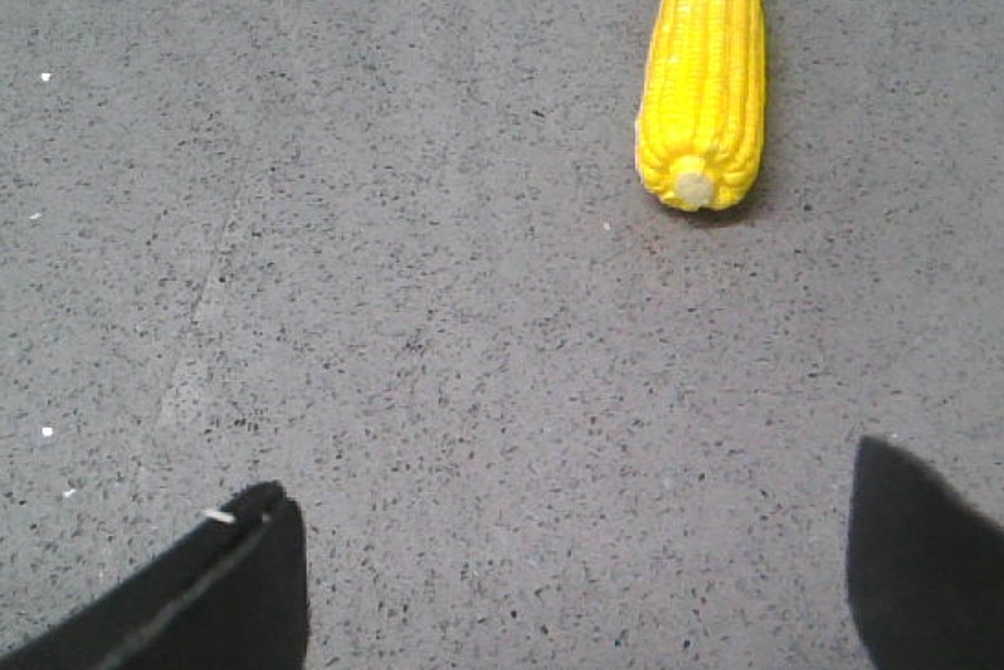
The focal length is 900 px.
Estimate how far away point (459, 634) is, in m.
0.268
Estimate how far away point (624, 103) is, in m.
0.413
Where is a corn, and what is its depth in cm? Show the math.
Pixel: (703, 105)
Edge pixels: (646, 64), (765, 71)
Apparent span = √((765 − 646)² + (71 − 64)²) = 119 px
Actual span ≈ 4.8 cm
Depth = focal length × actual span / apparent span = 900 × 4.8 / 119 = 36.3 cm
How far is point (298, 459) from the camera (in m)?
0.303
